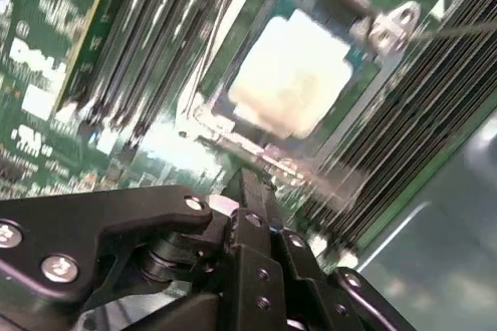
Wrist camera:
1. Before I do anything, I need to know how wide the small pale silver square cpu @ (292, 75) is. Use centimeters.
4.3
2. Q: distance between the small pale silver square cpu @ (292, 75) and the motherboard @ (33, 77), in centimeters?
11.9
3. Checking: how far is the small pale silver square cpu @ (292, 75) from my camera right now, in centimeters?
17.3
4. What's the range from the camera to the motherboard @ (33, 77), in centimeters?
18.4
